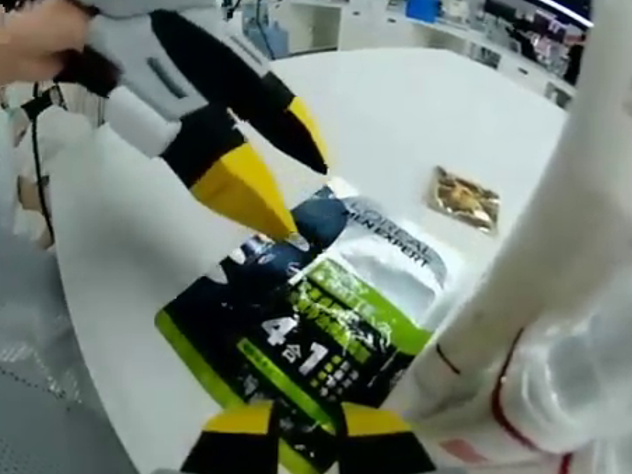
> Please determine whether the spot at [217, 366] is closer to the camera than the spot at [126, 267]. True or false?
True
> Find the distance between the spot at [195, 361] and the camera. Round it. Tell me briefly.
Approximately 12cm.
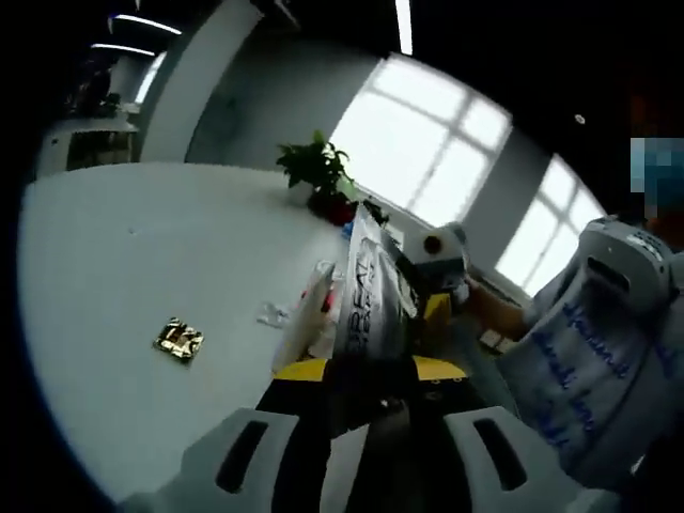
> Please determine whether the spot at [271, 341] is closer to the camera than the spot at [408, 181]. True or false?
True
> Find the distance between the spot at [218, 134] and the camera. Round it. Tell me briefly.
Approximately 222cm.
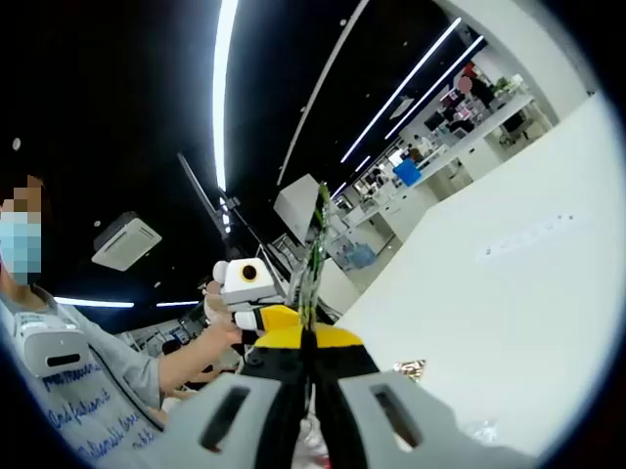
> Please determine whether the spot at [229, 184] is closer to the camera than the spot at [282, 83]. True or false?
False
> Find the distance between the spot at [365, 162] and the camera. Round it. Tell me briefly.
Approximately 517cm.
